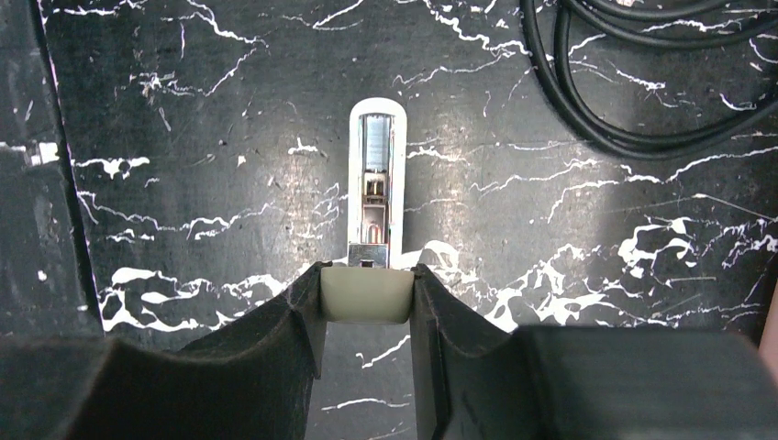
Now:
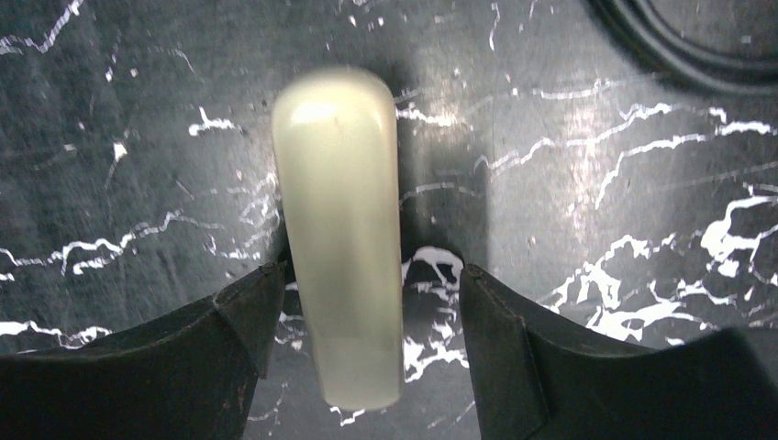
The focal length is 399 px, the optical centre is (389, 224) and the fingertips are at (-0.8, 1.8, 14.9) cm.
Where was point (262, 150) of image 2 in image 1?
[334, 167]
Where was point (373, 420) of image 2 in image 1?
[386, 365]
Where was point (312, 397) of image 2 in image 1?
[344, 343]
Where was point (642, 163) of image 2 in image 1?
[578, 196]
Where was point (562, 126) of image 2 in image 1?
[527, 167]
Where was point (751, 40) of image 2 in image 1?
[645, 125]
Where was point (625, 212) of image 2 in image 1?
[567, 227]
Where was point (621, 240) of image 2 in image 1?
[564, 246]
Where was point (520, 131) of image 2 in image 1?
[500, 169]
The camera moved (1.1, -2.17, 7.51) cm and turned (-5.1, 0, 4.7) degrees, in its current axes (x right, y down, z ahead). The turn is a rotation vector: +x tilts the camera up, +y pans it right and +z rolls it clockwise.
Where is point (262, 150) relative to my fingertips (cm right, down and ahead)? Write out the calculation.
Match in image 1: (334, 167)
Lens distortion: small
Without the rotation = (334, 167) rotated by (5.1, 0, -4.7) degrees = (327, 135)
Shift in x = 327 - 262 = 65 px
Pixels from centre = 327 - 389 = -62 px
Depth = (focal length · move right - pixels from centre · move ahead) / shift = (399 · 1.1 - (-62) · 7.51) / 65 = (438.9 - (-465.62)) / 65 = 904.52 / 65 = 13.9 cm
Right of the camera = (x - centre x) · depth / focal length = (262 - 389) · 13.9 / 399 = -4.4 cm
Down from the camera = (y - centre y) · depth / focal length = (150 - 224) · 13.9 / 399 = -2.6 cm
Offset = (right, down, depth) - fingertips = (-4.4, -2.6, 13.9) - (-0.8, 1.8, 14.9) = (-3.6, -4.4, -1.0) cm
Between the fingers? no
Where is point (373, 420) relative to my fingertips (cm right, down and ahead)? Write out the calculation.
Match in image 1: (386, 365)
Lens distortion: small
Without the rotation = (386, 365) rotated by (5.1, 0, -4.7) degrees = (396, 326)
Shift in y = 326 - 420 = -94 px
Pixels from centre = 326 - 224 = 102 px
Depth = (focal length · move down - pixels from centre · move ahead) / shift = (399 · (-2.17) - 102 · 7.51) / (-94) = (-865.83 - 766.02) / (-94) = -1631.85 / (-94) = 17.4 cm
Right of the camera = (x - centre x) · depth / focal length = (373 - 389) · 17.4 / 399 = -0.7 cm
Down from the camera = (y - centre y) · depth / focal length = (420 - 224) · 17.4 / 399 = 8.5 cm
Offset = (right, down, depth) - fingertips = (-0.7, 8.5, 17.4) - (-0.8, 1.8, 14.9) = (0.1, 6.7, 2.5) cm
Between the fingers? no
